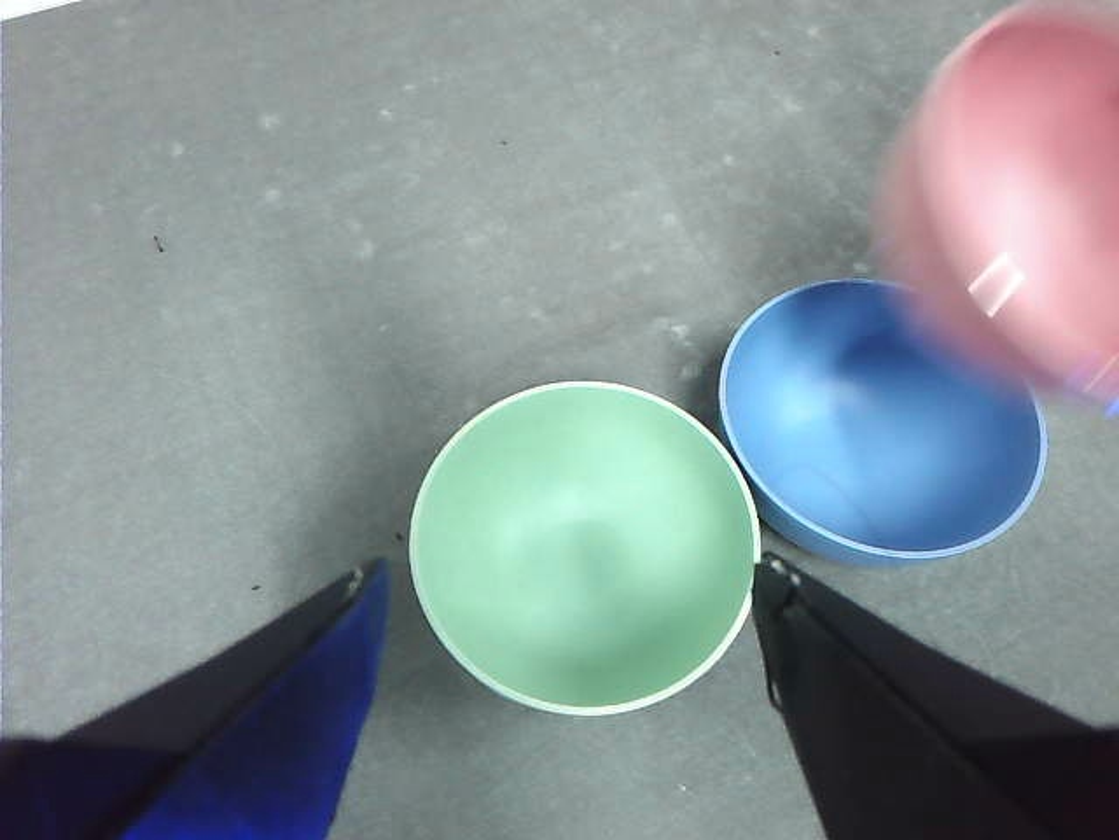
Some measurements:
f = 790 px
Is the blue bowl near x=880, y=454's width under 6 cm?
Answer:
no
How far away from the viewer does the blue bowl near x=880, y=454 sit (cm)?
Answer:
42.5
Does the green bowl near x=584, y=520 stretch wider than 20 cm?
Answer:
no
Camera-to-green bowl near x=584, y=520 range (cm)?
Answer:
41.0
